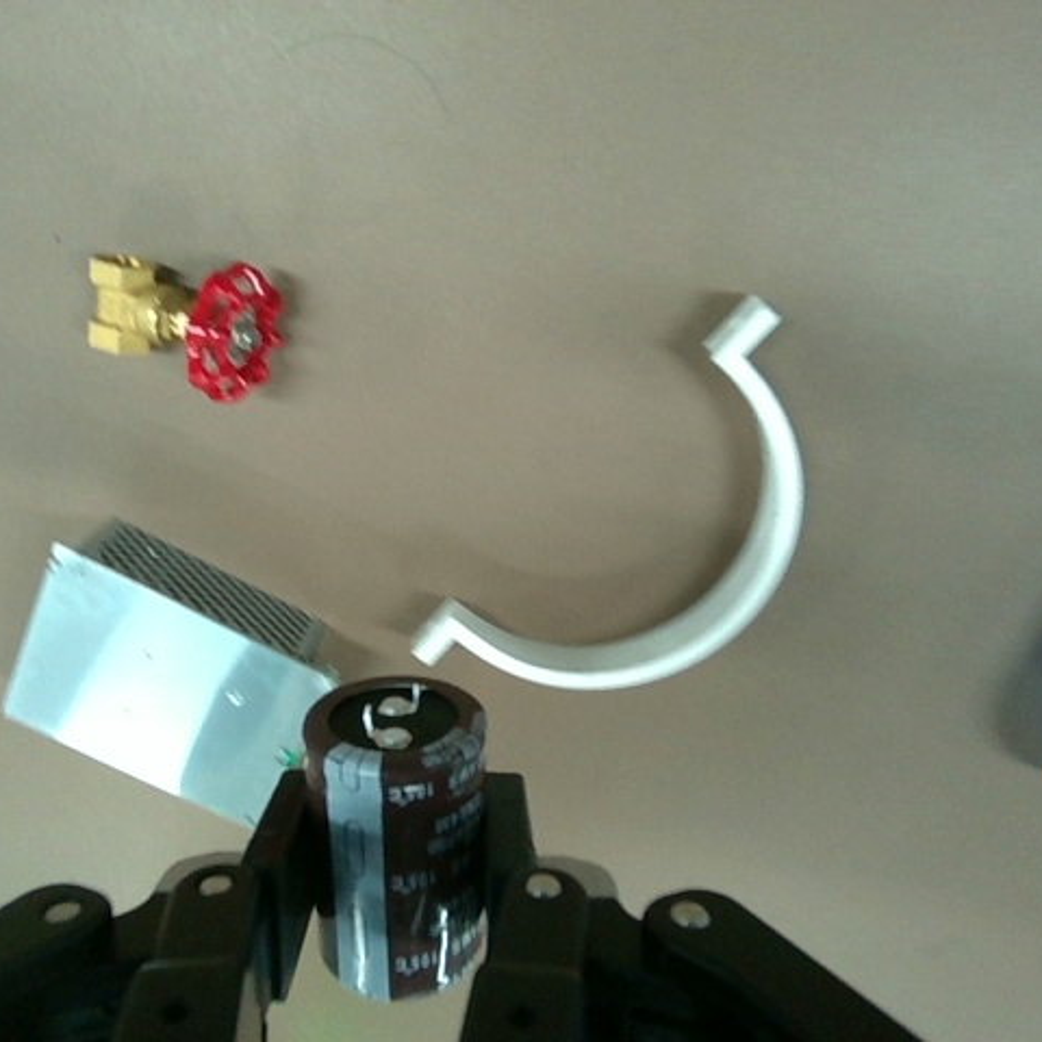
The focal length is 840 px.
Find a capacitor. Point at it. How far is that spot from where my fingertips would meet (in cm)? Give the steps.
Where the fingertips would meet: at (399, 848), depth ≈ 16.4 cm
Capacitor: at (394, 747), depth ≈ 13.0 cm
Forward = object depth - fingertip depth = 13.0 - 16.4 = -3.4 cm
Right of the fingertips ≈ 0.1 cm
Down from the fingertips ≈ -2.9 cm
Distance = sqrt(forward^2 + right^2 + down^2) = sqrt((-3.4)^2 + 0.1^2 + (-2.9)^2) = 4.5 cm
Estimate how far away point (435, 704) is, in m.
0.144
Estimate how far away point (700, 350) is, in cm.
32.8
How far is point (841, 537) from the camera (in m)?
0.352
